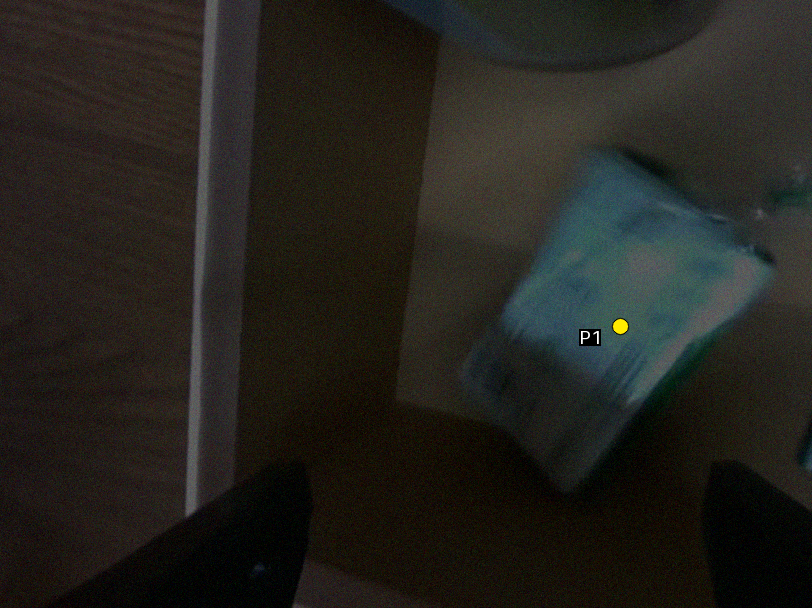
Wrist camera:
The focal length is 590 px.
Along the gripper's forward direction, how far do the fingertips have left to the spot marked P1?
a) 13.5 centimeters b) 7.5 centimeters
b
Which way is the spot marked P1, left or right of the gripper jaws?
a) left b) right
b
